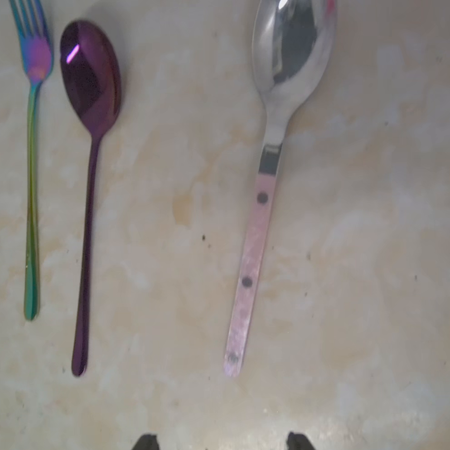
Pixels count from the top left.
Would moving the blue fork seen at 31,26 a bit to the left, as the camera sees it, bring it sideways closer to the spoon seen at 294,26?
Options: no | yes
no
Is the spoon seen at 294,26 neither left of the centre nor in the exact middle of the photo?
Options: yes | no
yes
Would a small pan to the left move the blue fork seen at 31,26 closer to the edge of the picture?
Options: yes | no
no
